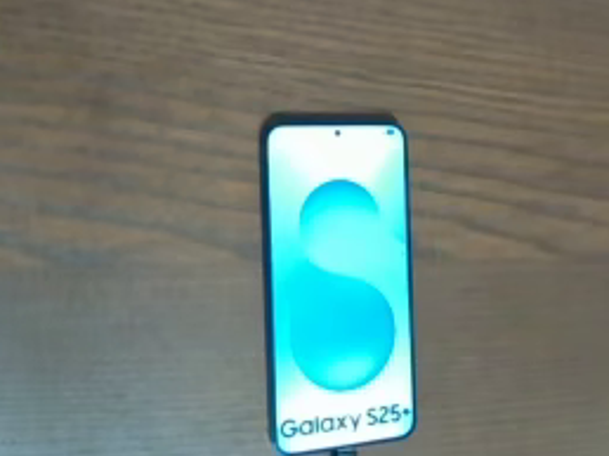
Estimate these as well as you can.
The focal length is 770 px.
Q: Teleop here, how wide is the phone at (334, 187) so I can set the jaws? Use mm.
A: 75 millimeters
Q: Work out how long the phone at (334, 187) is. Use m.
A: 0.160 meters
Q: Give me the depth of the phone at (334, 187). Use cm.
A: 37.2 centimeters
